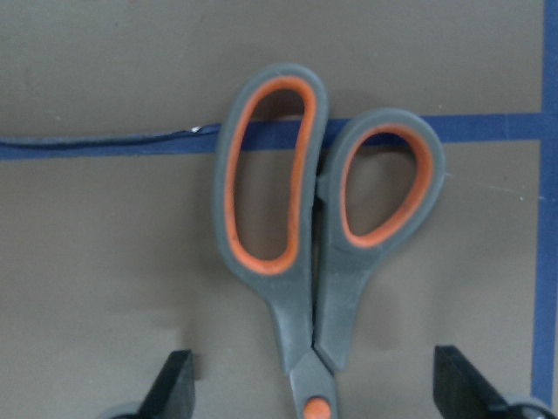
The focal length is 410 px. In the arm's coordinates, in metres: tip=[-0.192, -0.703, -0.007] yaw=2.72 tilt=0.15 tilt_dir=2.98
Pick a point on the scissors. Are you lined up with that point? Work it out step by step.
Scissors: pixel (312, 322)
Going straight down, the gripper lands at: (310, 356)
Error right in the picture ≈ -0.001 m
Error up in the picture ≈ 0.018 m
Picture right, in the arm's axes = (cos(yaw), sin(yaw)) = (cos(2.72), sin(2.72)) = (-0.912, 0.409)
Picture up, in the arm's axes = (-sin(yaw), cos(yaw)) = (-0.409, -0.912)
Move = error right * picture right + error up * picture up = -0.001 * (-0.912, 0.409) + 0.018 * (-0.409, -0.912) = (-0.006, -0.017) m
Goal = tip + move = (-0.192, -0.703) + (-0.006, -0.017) = (-0.198, -0.720) m
Length of the move = sqrt((-0.006)^2 + (-0.017)^2) = 0.018 m
Lined up (within 0.02 m)? 0.018 < 0.02, so yes
